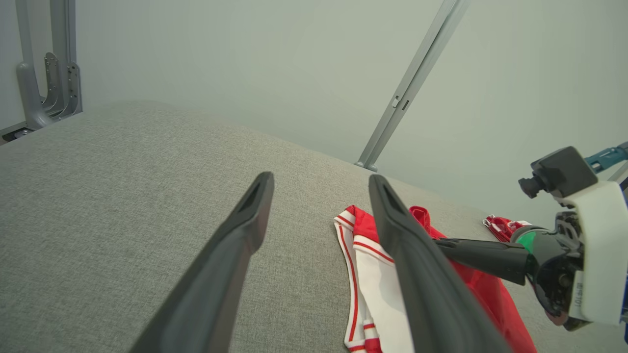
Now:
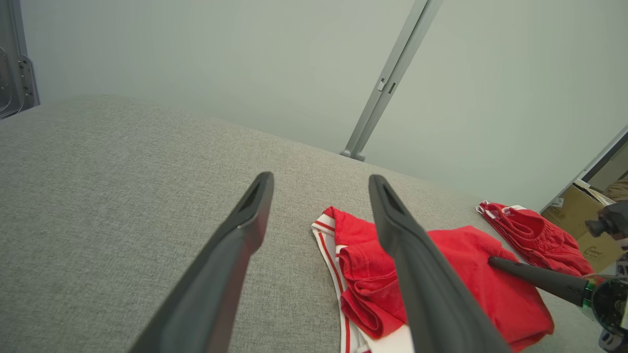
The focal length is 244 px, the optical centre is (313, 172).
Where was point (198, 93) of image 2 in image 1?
[225, 102]
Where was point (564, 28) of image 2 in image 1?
[574, 54]
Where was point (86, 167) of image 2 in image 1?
[144, 161]
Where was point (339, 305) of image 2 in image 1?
[352, 289]
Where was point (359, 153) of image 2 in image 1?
[372, 165]
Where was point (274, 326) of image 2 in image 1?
[300, 299]
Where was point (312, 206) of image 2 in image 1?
[331, 206]
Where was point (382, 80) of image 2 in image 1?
[397, 97]
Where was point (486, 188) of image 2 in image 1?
[497, 205]
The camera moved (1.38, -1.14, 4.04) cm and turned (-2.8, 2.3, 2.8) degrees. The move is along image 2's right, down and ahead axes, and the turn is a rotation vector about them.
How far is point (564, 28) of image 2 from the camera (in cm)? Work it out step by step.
Match in image 1: (574, 54)
Lens distortion: too large to triangulate
Estimated depth ≈ 60.4 cm
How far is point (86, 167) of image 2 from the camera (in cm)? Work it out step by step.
Match in image 1: (144, 161)
Lens distortion: too large to triangulate
Estimated depth ≈ 22.7 cm
